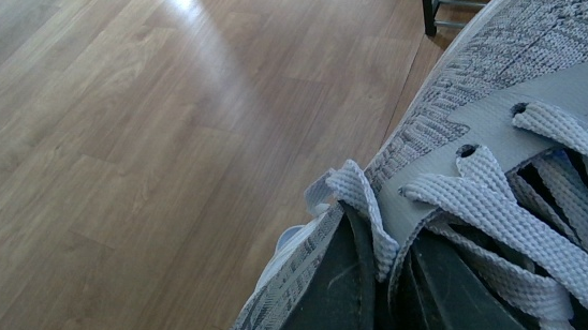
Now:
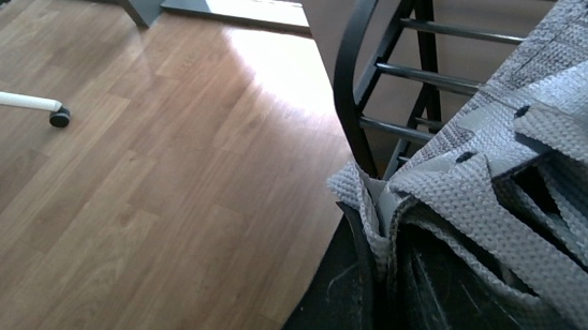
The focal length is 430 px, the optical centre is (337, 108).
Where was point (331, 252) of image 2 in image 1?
on the gripper
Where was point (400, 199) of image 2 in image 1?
on the gripper
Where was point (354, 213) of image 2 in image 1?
on the gripper
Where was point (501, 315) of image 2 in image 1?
on the gripper
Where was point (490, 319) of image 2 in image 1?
on the gripper
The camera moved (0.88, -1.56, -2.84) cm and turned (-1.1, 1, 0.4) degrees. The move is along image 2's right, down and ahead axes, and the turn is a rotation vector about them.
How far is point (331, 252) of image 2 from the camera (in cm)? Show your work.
In image 1: it moves with the camera, so can't triangulate
Estimated depth ≈ 7.2 cm
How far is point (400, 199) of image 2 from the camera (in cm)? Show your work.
In image 1: it moves with the camera, so can't triangulate
Estimated depth ≈ 7.8 cm
